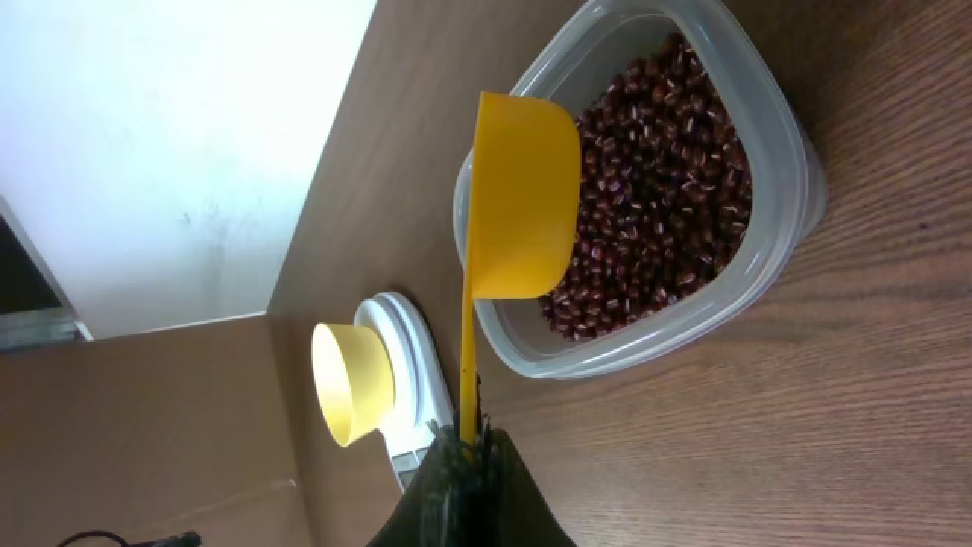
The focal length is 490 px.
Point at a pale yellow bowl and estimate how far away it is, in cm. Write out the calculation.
Position in the image: (353, 366)
Opposite edges: (343, 325), (364, 433)
Apparent span = sqrt((364 - 343)^2 + (433 - 325)^2) = 110 px
True span ≈ 9.9 cm
Distance = focal length * true span / apparent span = 490 * 9.9 / 110 = 44.1 cm
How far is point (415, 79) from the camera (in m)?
0.442
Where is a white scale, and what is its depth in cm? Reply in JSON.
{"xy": [389, 316], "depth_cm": 46.3}
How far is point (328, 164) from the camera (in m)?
0.678
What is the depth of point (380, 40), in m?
0.494
